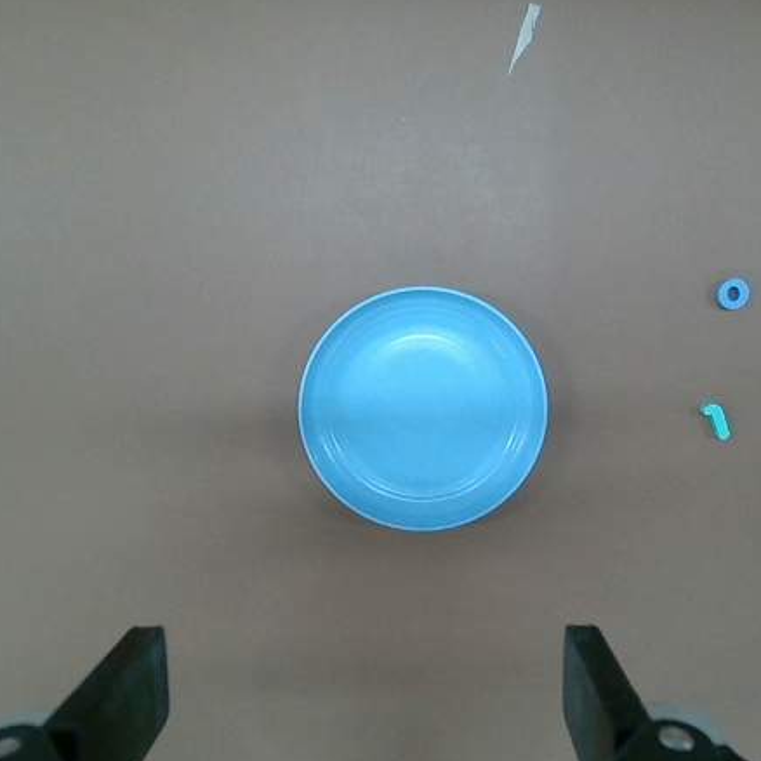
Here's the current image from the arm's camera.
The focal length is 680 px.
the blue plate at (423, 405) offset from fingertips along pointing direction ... 15 inches
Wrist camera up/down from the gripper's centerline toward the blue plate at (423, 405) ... up
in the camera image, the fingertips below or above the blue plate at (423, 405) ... below
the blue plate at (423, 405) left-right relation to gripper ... right
